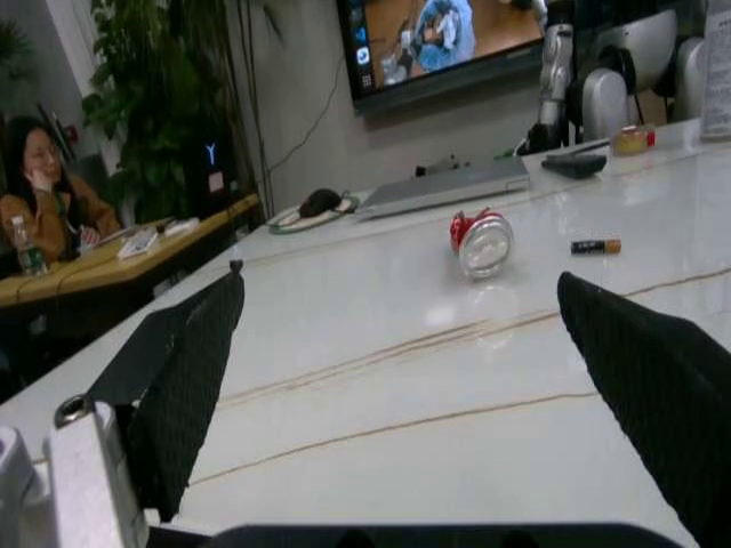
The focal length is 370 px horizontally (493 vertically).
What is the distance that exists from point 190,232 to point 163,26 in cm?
141.5

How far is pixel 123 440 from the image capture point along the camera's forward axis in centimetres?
7.2

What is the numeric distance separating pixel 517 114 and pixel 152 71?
7.360ft

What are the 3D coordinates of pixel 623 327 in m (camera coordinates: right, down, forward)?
(0.065, 0.010, 0.092)

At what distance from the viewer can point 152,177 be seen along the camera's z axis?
92.54 inches

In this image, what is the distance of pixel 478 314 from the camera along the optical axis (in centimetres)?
35.2

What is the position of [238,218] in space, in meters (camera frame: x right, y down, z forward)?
(-0.544, -0.188, 1.619)

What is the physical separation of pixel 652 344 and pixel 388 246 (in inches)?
19.00

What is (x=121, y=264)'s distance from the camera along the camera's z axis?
3.791 feet

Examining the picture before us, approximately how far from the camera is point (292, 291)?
519 mm

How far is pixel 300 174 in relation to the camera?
271.2cm

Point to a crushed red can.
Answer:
(482, 240)

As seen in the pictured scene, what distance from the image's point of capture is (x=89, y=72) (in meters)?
2.368

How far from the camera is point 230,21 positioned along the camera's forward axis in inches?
99.44

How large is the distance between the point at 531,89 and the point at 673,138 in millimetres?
1745

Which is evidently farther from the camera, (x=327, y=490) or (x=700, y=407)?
(x=327, y=490)

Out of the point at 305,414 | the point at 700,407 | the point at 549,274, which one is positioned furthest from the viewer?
the point at 549,274

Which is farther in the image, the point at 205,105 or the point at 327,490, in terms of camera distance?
the point at 205,105
